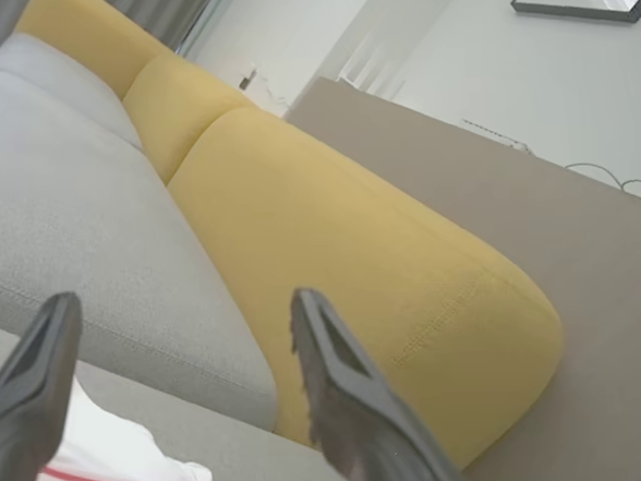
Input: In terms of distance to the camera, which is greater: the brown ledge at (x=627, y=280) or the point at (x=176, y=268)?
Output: brown ledge at (x=627, y=280)
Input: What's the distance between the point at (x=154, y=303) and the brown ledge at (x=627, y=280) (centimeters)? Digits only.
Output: 73.8
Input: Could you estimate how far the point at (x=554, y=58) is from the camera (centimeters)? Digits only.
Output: 165.5
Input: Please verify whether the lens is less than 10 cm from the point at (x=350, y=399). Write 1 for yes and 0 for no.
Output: 1
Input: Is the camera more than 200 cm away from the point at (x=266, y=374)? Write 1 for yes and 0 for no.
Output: 0
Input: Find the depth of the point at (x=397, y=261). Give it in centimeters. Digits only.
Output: 84.9
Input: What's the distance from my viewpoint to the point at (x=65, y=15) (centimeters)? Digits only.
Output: 243.8
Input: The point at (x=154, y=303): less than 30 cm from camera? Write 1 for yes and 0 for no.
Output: 0
